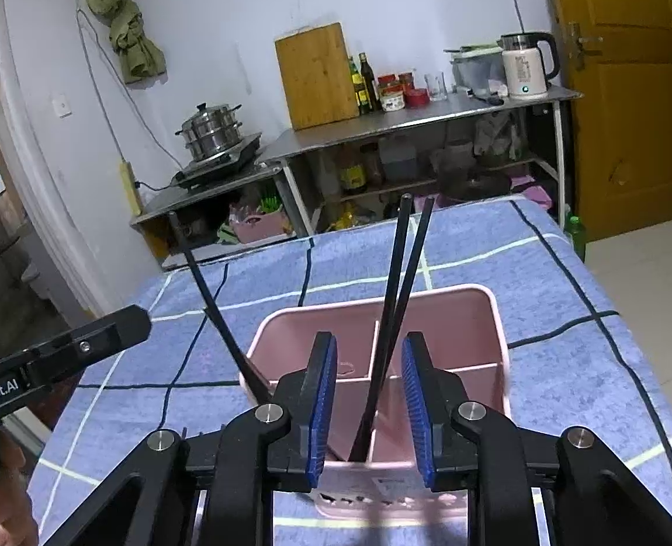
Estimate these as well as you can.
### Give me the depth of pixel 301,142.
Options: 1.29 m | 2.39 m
1.29 m

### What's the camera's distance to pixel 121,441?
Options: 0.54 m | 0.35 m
0.35 m

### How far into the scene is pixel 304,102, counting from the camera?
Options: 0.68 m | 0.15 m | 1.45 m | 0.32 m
1.45 m

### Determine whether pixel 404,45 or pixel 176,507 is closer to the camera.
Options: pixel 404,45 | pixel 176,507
pixel 176,507

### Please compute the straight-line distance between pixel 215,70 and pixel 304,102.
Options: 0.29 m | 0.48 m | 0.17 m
0.48 m

